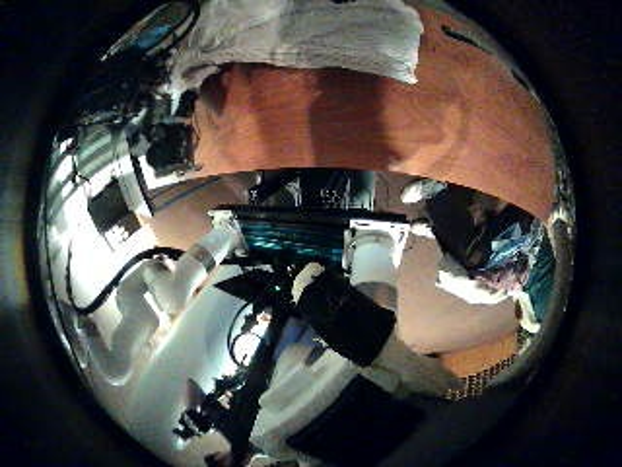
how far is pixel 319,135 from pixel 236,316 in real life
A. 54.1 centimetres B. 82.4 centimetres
B
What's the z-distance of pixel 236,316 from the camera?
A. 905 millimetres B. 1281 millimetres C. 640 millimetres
C
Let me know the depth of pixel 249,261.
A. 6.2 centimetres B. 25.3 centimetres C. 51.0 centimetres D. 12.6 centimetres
C
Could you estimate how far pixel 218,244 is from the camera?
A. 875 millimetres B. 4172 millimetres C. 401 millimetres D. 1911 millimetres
C
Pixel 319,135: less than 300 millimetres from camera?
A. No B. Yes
B
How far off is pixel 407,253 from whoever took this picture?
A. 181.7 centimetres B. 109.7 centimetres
B
